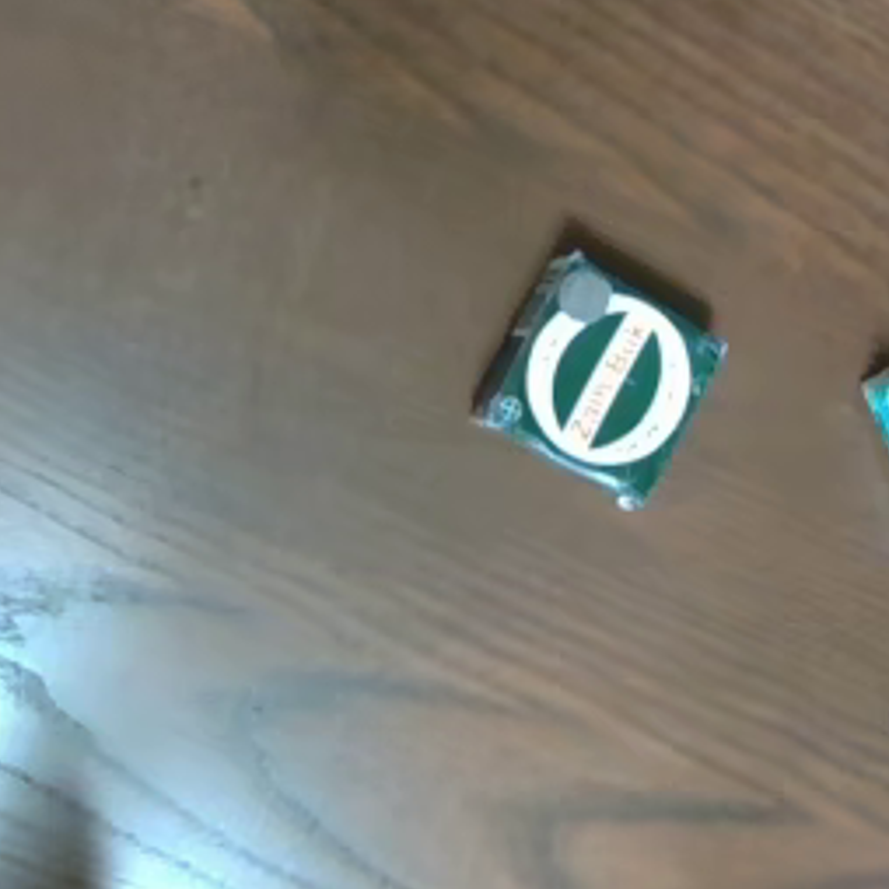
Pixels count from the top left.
The true width of the green packet at (603, 369) is 0.065 m.
From the lens, the green packet at (603, 369) is about 0.377 m away.
